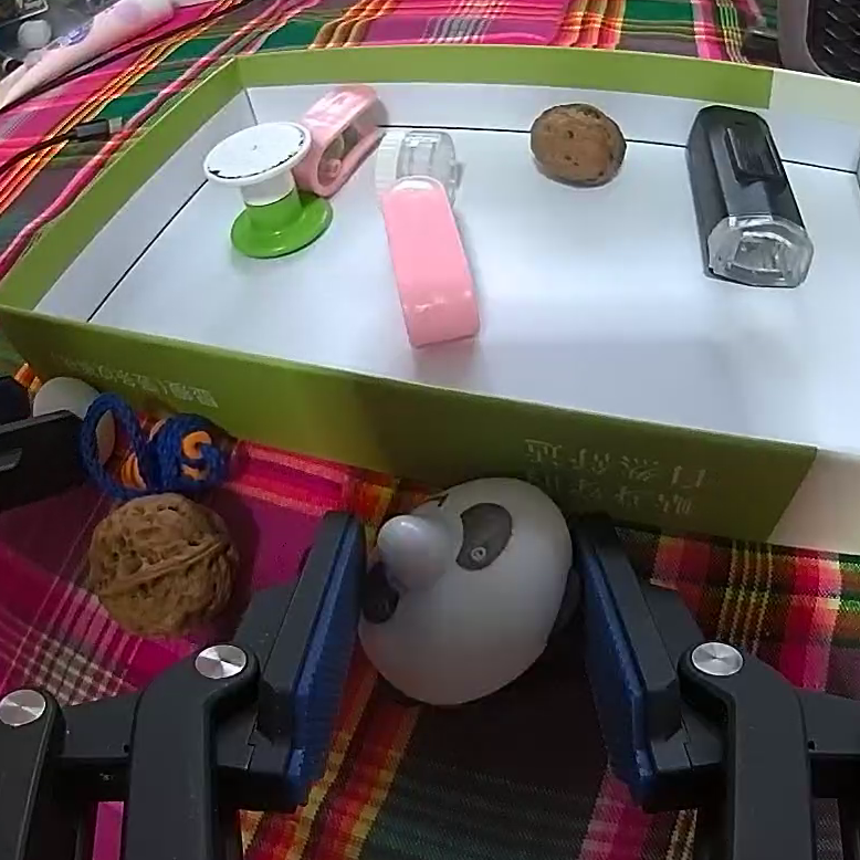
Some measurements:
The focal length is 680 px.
(1) If the column index for the walnut were accidentally copied from the pink clip, would it be too large or too small, with columns numbered left to right?
a) too large b) too small
Solution: a
(2) If the picture loses rows of pixels from its bottom, does the pink clip outlast the grey panda toy?
a) yes b) no
Solution: a
(3) For a person facing the camera, which one is on their left, the walnut or the pink clip?
a) the pink clip b) the walnut
Solution: a
(4) Rebuilding this photo as paper cutout layers, should the grey panda toy be placed in front of the black lamp?
a) yes b) no
Solution: a
(5) To push the black lamp aside, should the gripper travel along the left or right part of the frame?
a) right b) left
Solution: a
(6) If the black lamp drifted to the left in the image, would it gain clearance from the grey panda toy?
a) yes b) no
Solution: b
